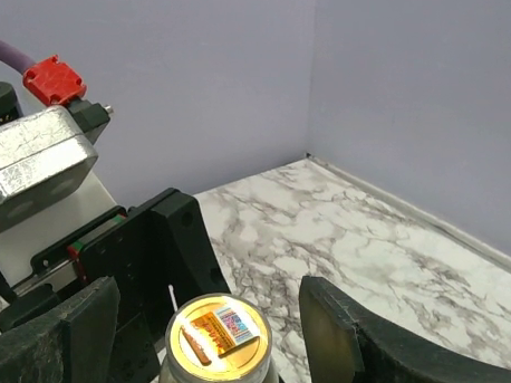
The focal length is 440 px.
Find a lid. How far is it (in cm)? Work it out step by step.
Position in the image: (218, 337)
Opposite edges: (166, 348), (270, 348)
Size in pixels = 270 - 166 = 104 px
Actual size ≈ 3.8 cm
Distance = focal length * actual size / size in pixels = 440 * 3.8 / 104 = 16.1 cm
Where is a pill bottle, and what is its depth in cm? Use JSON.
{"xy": [218, 376], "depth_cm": 15.1}
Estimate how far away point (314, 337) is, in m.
0.128
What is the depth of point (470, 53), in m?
0.612
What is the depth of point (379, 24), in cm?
72.2
